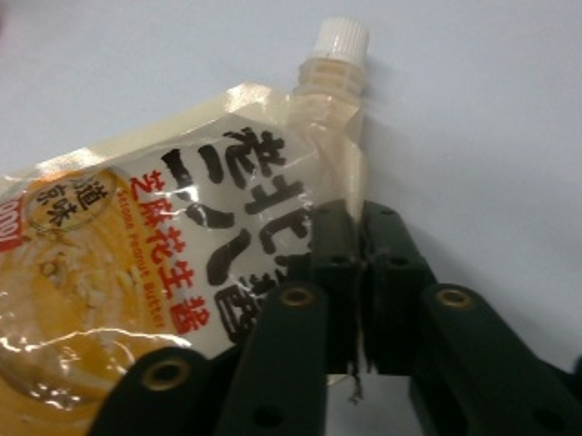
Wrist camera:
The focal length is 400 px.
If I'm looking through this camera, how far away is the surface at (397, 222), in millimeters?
87 mm

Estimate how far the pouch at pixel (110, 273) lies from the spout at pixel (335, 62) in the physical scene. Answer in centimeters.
8.0 cm

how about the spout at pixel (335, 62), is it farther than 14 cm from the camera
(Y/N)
N

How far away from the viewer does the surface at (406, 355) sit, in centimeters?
7.4 cm

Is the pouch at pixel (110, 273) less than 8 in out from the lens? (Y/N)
Y

